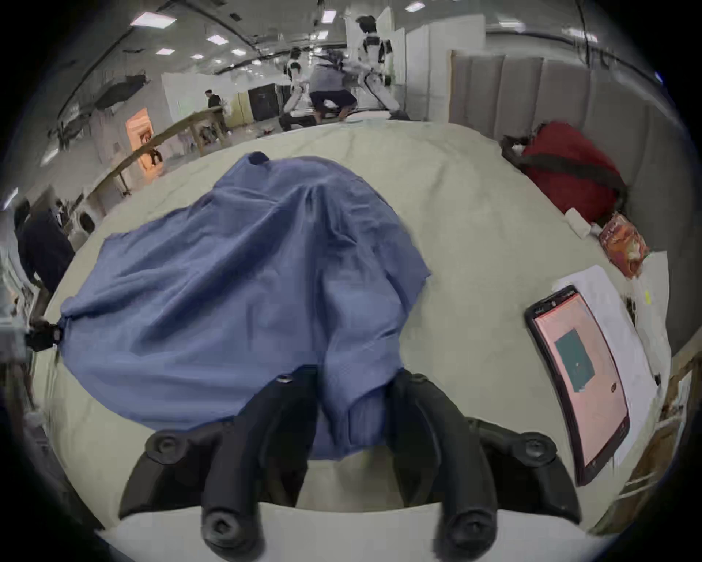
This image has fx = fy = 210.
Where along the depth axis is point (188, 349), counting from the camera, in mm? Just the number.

104

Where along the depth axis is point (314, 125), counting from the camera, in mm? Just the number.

2698

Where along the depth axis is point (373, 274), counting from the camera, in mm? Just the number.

121

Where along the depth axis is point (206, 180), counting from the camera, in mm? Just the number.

367

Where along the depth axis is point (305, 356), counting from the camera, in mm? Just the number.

102

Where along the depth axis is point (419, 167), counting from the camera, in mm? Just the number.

256

